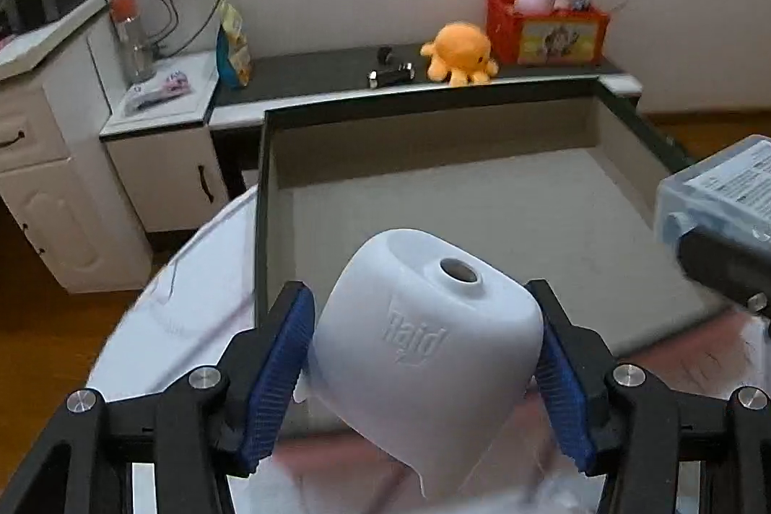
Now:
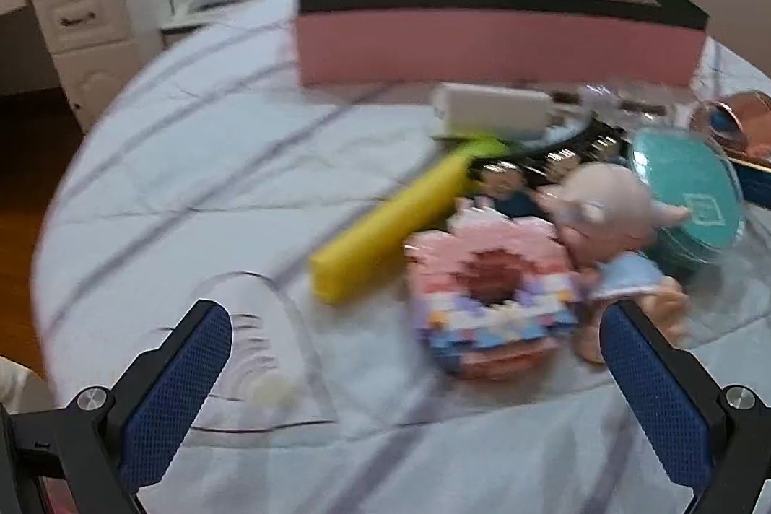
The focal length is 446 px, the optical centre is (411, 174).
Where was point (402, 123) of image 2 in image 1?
out of view
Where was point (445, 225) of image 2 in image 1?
out of view
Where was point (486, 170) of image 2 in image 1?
out of view
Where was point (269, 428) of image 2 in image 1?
out of view
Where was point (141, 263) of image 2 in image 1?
out of view
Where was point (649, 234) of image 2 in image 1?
out of view
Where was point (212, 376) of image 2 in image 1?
on the gripper
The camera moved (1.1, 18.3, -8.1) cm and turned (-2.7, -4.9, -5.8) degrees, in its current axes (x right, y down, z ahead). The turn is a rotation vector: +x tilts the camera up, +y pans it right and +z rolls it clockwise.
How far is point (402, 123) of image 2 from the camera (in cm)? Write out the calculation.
In image 1: out of view, so can't triangulate
Depth by eye ≈ 22.8 cm
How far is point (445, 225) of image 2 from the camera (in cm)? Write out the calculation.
In image 1: out of view, so can't triangulate
Depth by eye ≈ 16.3 cm
